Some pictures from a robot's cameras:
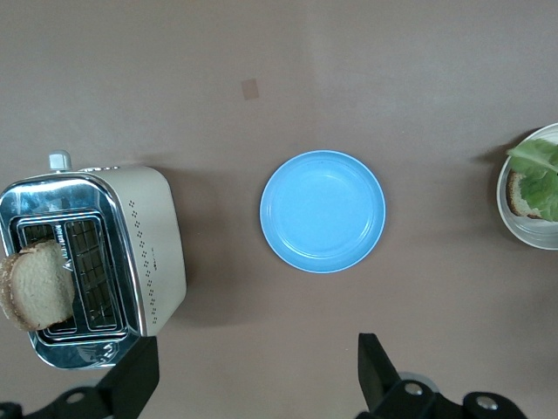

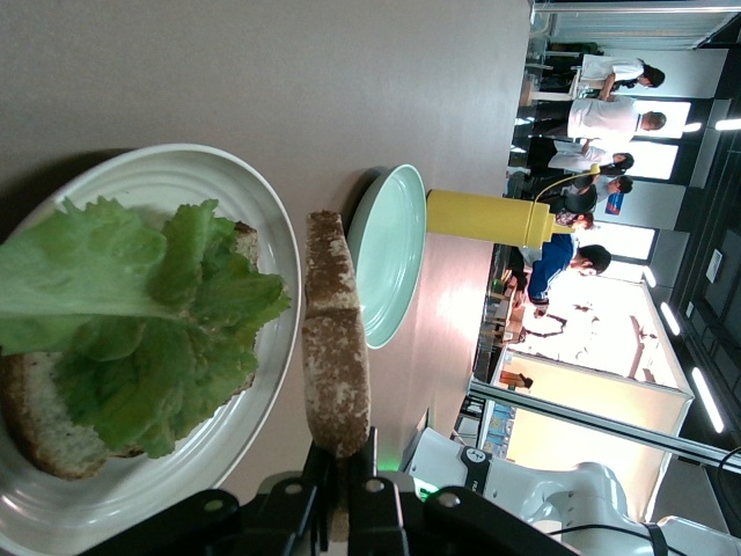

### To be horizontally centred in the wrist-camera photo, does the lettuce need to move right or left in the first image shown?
left

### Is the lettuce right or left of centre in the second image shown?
left

